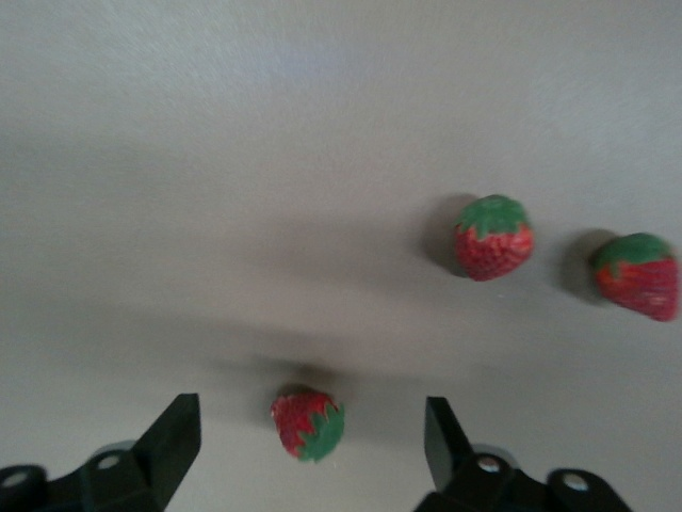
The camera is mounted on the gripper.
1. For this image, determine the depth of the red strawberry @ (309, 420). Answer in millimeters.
188
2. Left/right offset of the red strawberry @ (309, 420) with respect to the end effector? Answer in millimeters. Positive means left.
5
